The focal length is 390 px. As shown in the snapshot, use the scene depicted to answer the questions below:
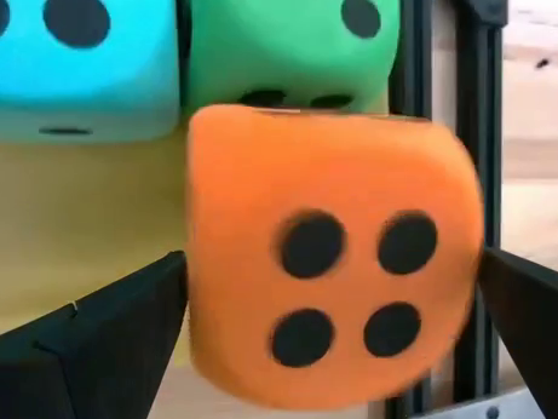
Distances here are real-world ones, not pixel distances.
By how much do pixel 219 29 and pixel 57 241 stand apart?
5.19 inches

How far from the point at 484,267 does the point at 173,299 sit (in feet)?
0.27

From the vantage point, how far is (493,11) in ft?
0.76

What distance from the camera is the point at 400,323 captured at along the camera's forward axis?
0.10m

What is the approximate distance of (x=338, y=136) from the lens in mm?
93

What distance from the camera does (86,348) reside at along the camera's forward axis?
6.7 centimetres

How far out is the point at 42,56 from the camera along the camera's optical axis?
4.70 inches

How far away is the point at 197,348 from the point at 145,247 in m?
0.12

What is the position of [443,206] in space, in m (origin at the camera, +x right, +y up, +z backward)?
(0.042, 0.001, -0.097)

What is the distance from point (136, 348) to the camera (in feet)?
0.27

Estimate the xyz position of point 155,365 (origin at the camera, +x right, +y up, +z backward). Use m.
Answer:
(-0.027, -0.034, -0.090)

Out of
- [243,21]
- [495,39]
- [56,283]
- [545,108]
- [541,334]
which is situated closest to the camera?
[541,334]

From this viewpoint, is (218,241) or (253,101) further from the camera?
(253,101)

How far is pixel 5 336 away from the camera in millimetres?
67

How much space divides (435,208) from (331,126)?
0.110 feet

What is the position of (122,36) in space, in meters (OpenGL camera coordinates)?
(-0.048, 0.053, -0.124)

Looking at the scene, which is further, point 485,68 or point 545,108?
point 545,108

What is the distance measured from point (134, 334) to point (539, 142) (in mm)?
305

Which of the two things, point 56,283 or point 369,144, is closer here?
point 369,144

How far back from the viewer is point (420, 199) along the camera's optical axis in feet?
0.32

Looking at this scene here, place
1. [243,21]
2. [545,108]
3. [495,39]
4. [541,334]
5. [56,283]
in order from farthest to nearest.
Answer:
[545,108]
[495,39]
[56,283]
[243,21]
[541,334]

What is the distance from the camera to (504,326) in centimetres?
9.4

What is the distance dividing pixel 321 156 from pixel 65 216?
154 millimetres
